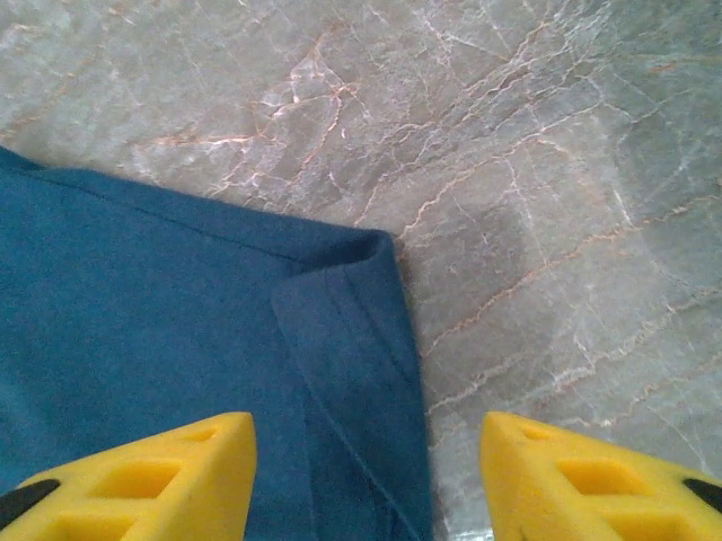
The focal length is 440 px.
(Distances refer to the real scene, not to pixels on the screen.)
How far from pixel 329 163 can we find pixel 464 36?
56 millimetres

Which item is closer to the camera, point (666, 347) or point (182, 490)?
point (182, 490)

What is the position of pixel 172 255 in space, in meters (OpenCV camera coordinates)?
(-0.070, -0.004, 0.159)

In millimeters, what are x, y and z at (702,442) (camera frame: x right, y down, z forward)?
(96, 50, 125)

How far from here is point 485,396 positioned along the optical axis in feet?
0.451

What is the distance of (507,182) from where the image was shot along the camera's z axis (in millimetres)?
132

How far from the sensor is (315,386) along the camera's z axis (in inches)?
5.56

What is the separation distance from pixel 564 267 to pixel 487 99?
0.055 metres

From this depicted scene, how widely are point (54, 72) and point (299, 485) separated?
179mm

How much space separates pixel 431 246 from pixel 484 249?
0.053 ft

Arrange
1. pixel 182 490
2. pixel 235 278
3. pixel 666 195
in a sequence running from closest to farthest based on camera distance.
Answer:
pixel 182 490 → pixel 666 195 → pixel 235 278

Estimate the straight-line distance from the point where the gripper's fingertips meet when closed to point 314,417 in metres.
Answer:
0.061

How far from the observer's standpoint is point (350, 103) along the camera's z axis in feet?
0.464

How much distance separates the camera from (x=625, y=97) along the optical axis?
0.123m

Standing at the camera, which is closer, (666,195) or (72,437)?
(666,195)

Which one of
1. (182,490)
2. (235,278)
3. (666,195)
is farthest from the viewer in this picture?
(235,278)

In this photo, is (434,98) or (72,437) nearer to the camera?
(434,98)

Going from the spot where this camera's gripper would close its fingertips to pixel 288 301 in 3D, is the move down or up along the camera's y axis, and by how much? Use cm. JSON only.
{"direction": "up", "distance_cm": 2.4}

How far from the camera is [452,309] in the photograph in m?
0.138

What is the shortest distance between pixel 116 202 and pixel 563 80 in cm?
15.6

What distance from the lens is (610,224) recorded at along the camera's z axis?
0.126 metres

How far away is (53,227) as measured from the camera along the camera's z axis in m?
0.165

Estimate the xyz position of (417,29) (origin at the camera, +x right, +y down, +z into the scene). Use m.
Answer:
(0.016, -0.073, 0.135)

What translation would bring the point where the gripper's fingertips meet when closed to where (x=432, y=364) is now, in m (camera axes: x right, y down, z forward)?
(0.021, -0.004, 0.047)

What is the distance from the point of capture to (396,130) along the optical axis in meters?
0.139

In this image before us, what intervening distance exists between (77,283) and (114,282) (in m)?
0.017

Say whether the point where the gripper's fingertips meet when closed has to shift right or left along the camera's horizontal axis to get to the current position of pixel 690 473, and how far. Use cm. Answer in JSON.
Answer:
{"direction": "right", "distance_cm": 4.9}
